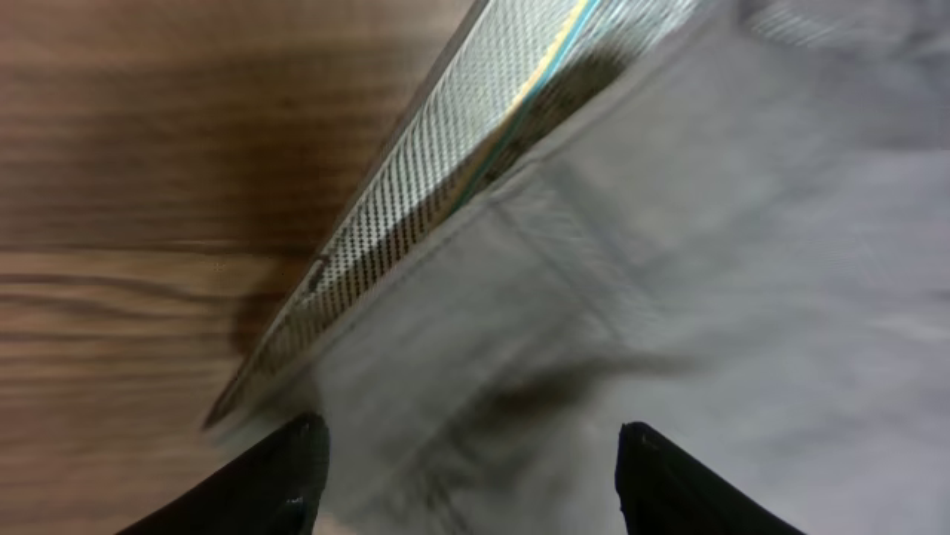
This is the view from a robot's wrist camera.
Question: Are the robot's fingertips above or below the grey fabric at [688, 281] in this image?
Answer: below

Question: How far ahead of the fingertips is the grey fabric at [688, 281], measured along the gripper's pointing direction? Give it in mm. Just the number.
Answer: 55

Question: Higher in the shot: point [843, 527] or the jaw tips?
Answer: the jaw tips

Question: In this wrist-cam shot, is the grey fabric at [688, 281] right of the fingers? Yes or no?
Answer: yes

